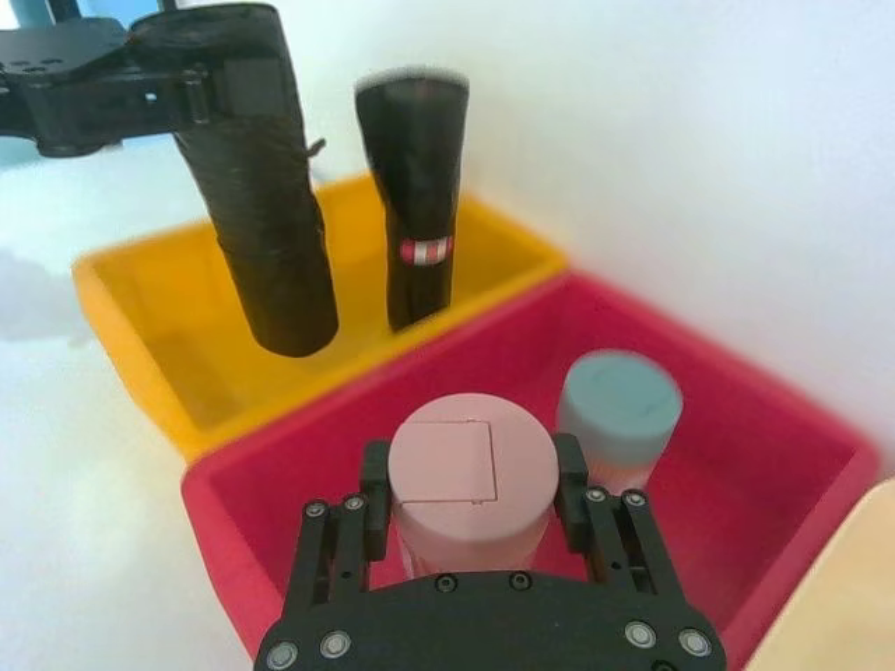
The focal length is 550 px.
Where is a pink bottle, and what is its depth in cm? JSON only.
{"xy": [473, 471], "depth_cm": 14.9}
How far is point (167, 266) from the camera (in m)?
0.347
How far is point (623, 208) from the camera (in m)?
0.320
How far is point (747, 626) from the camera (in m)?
0.176
